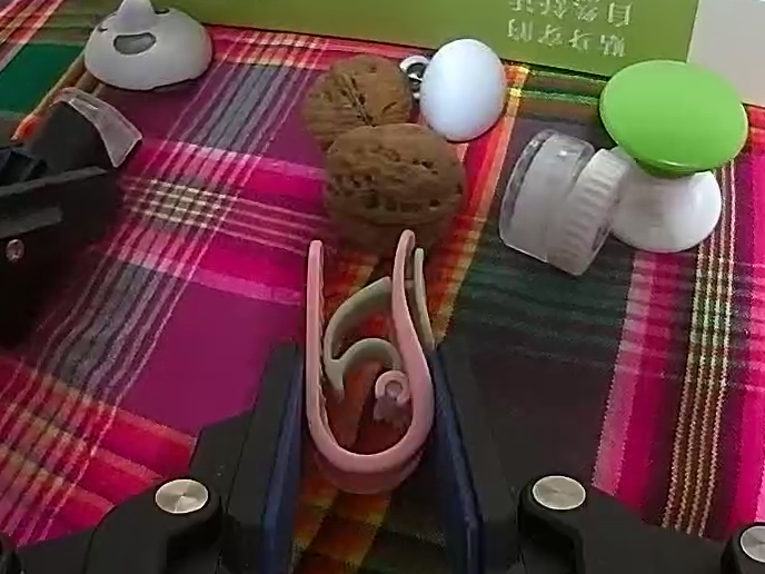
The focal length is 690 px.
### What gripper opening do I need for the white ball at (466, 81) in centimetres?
2.1 cm.

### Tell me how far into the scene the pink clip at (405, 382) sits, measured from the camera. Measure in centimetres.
11.2 cm.

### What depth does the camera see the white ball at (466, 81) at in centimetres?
16.3 cm.

